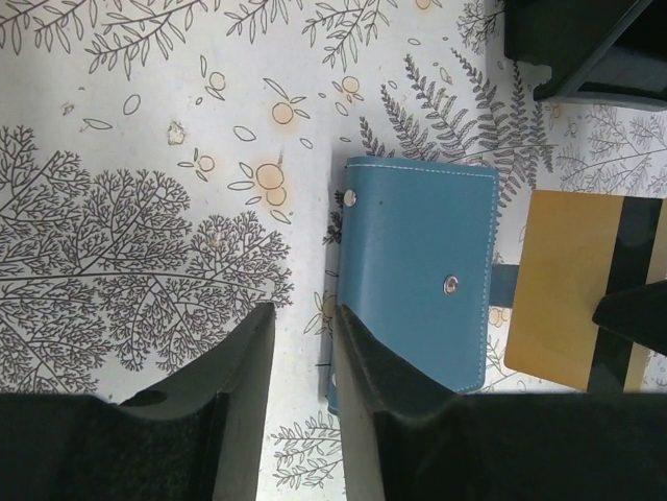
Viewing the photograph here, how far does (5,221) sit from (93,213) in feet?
0.076

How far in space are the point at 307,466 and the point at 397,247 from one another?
10.0 centimetres

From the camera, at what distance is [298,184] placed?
0.568ft

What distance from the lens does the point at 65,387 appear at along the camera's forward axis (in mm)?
135

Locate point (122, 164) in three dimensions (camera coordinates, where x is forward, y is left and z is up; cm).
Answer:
(13.8, 6.7, 2.7)

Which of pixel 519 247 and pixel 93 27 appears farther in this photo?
pixel 519 247

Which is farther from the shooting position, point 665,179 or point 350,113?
point 665,179

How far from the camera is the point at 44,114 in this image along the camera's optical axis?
12.5 cm

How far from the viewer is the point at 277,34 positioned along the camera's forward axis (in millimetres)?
163

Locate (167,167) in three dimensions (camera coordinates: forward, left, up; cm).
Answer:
(14.6, 5.5, 2.7)

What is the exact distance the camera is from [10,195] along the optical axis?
123mm

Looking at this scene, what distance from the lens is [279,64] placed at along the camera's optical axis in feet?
0.538

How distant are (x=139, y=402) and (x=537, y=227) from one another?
17.9 cm

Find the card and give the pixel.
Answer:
(575, 282)

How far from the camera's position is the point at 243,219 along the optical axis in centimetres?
16.2

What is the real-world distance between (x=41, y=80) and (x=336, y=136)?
0.334 ft

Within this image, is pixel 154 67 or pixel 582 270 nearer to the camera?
pixel 154 67

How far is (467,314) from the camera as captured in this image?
206 mm
